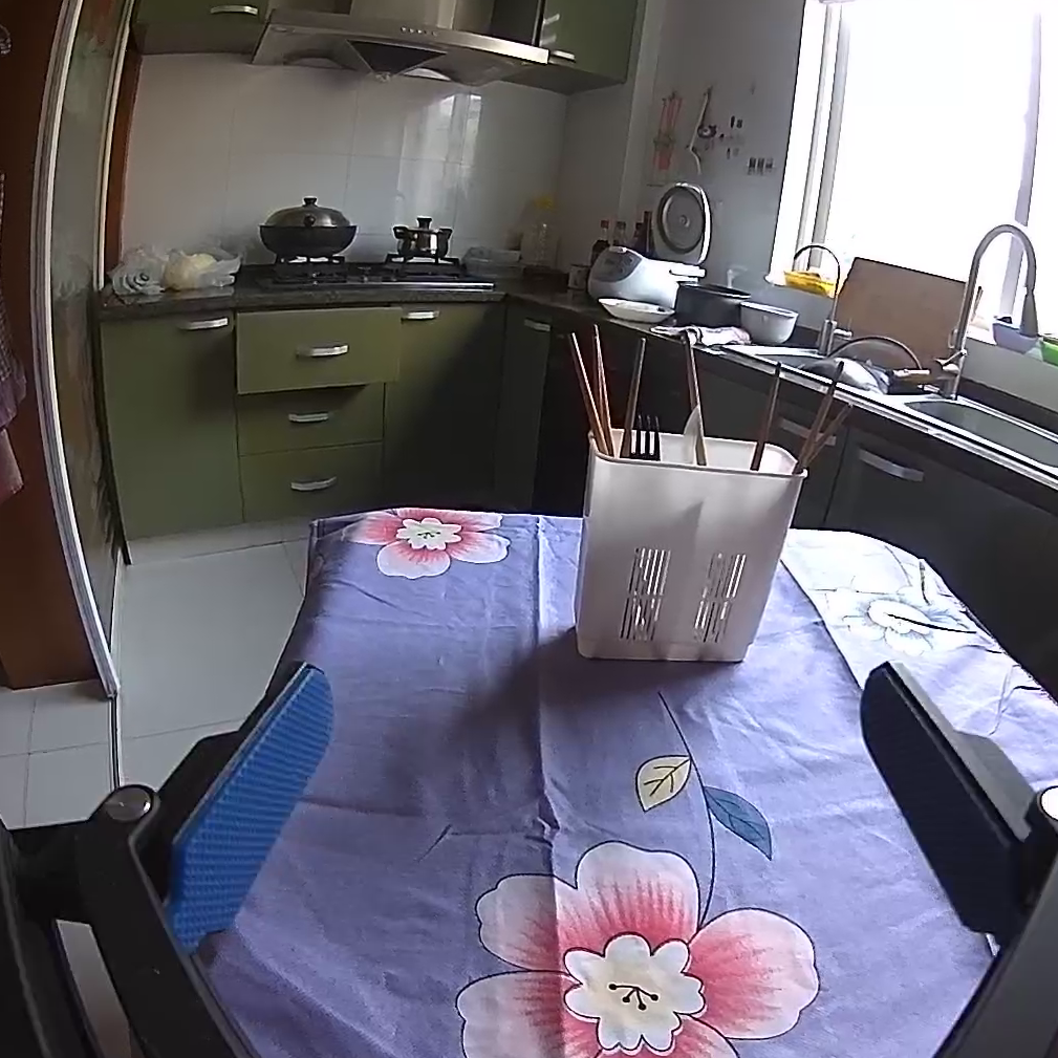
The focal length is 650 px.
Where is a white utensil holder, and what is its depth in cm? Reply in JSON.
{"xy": [679, 554], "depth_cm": 42.8}
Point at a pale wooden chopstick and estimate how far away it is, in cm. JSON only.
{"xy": [778, 364], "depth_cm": 119.7}
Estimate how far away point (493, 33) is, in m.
2.01
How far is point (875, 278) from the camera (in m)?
1.54
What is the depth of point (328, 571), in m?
0.52
